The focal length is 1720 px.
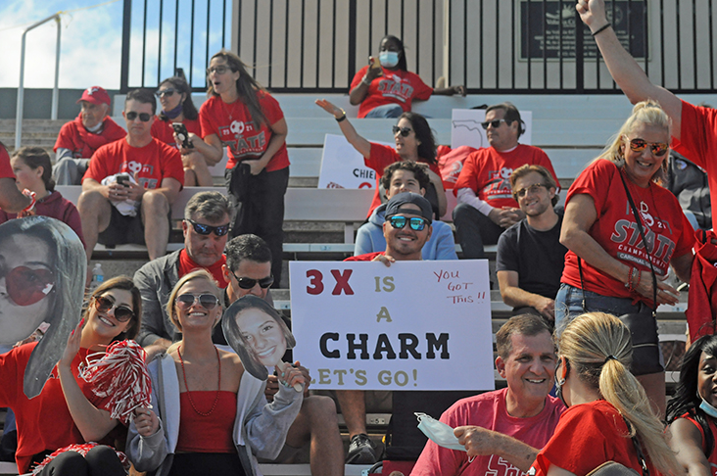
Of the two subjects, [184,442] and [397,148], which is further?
[397,148]

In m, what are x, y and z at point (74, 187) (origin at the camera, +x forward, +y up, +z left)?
(12.68, 0.37, 2.09)

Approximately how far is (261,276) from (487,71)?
593 inches

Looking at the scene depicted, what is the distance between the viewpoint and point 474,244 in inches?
422

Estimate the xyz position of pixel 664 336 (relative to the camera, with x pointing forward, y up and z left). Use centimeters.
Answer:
(944, -54, -168)

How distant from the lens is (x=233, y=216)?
11179mm

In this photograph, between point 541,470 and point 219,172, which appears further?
point 219,172

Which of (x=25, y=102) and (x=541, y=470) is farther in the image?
(x=25, y=102)

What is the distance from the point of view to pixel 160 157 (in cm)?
1233

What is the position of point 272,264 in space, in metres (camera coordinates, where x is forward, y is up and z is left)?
(10.58, -0.17, 0.53)

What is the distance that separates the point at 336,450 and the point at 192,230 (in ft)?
7.21

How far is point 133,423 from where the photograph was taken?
6251mm

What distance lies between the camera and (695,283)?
6.84 m

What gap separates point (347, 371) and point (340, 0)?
52.6 ft

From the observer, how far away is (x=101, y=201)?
11302 millimetres

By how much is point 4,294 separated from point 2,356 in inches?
101

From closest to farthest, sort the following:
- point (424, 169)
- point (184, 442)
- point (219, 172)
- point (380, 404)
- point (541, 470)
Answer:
1. point (541, 470)
2. point (184, 442)
3. point (380, 404)
4. point (424, 169)
5. point (219, 172)

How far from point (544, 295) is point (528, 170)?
92 centimetres

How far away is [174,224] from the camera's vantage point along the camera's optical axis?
12881 mm

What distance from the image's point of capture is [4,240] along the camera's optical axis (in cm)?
360

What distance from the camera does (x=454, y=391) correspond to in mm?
7804

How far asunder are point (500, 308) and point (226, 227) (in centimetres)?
184

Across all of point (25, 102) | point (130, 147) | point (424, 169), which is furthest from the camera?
point (25, 102)
